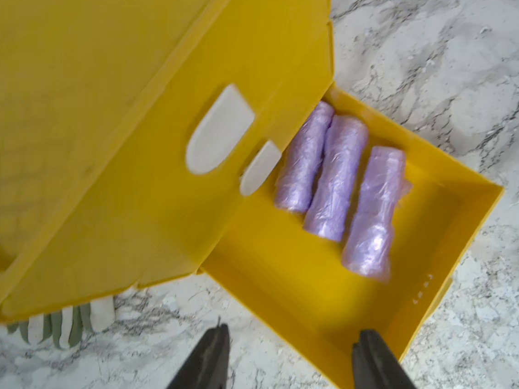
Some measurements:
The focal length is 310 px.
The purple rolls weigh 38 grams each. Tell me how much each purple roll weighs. 38 grams
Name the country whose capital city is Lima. Peru
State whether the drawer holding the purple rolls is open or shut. Open
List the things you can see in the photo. A yellow drawer unit with white handles, purple rolls, a marbled surface, a green and white striped object and dark gripper fingers.
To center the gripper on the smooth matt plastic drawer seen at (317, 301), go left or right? right
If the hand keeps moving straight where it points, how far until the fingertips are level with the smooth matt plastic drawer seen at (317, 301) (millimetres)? 141
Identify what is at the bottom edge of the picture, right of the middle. It is one of the dark gripper fingers.
